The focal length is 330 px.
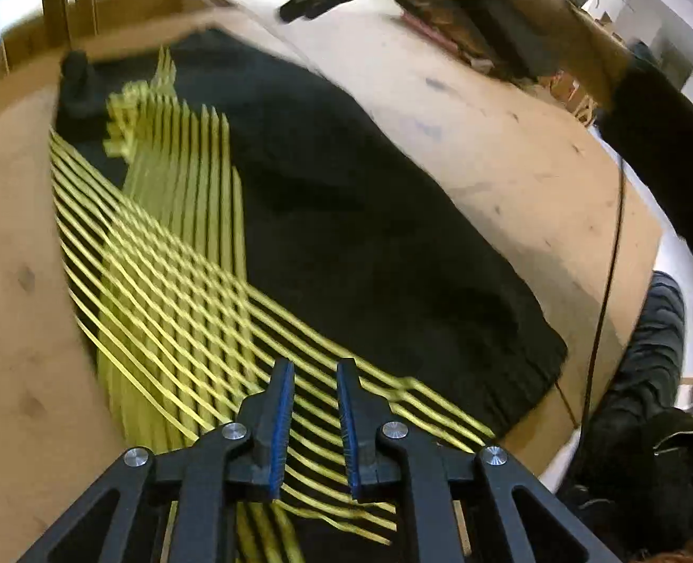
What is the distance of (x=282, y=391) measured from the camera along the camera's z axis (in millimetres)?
93

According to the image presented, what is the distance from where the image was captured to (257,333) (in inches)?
4.87

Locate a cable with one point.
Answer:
(611,268)

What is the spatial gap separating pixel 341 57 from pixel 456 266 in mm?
257

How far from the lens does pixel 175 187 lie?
14.8cm

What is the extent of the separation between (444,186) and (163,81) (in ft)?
0.745

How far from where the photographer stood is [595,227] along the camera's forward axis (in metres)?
0.256

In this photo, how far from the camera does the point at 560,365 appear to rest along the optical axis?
154mm

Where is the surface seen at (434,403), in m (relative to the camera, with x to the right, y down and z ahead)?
(0.037, 0.050, 0.126)

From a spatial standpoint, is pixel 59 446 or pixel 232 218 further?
pixel 232 218

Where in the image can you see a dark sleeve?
(666, 162)

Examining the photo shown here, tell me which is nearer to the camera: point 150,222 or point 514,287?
point 150,222

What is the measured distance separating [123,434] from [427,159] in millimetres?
230

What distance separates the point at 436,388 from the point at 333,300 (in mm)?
58

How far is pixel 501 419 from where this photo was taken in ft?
0.422

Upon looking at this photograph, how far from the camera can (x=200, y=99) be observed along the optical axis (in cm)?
18.5

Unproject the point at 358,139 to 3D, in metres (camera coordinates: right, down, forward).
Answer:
(0.008, -0.089, 0.193)

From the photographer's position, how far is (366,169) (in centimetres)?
18.1

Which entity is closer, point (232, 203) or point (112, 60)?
point (232, 203)
